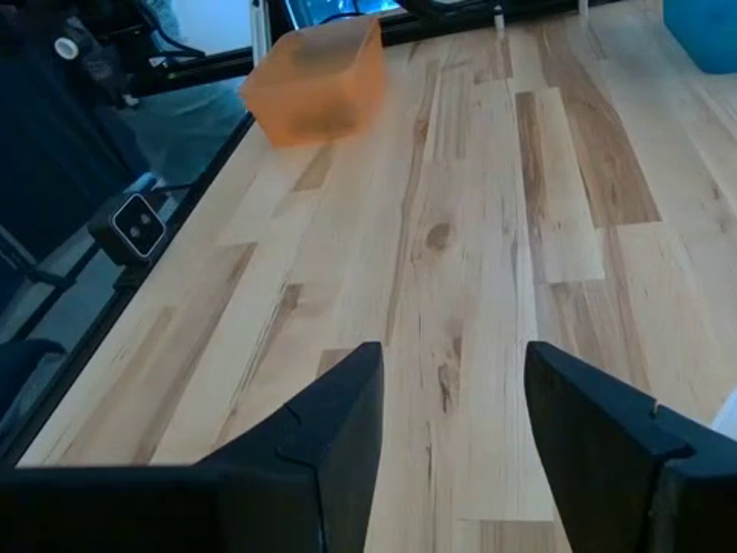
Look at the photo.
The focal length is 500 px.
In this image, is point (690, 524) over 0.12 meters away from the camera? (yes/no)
no
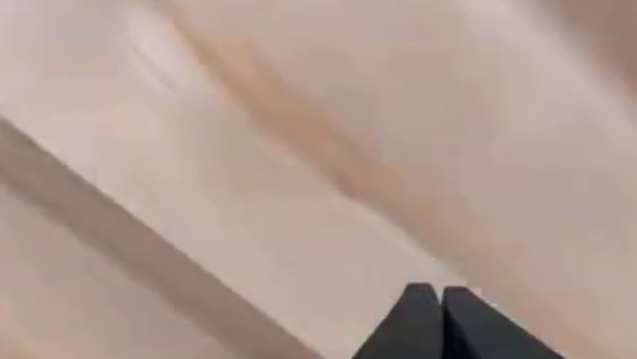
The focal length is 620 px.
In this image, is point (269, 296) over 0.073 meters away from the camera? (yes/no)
yes
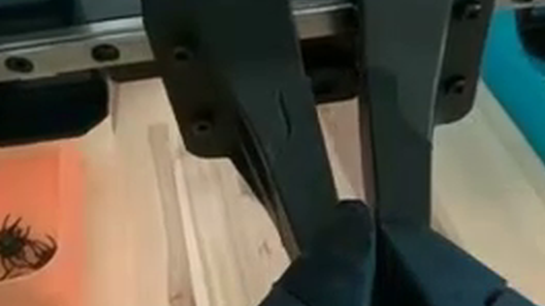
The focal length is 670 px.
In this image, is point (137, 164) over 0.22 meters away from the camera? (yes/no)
yes
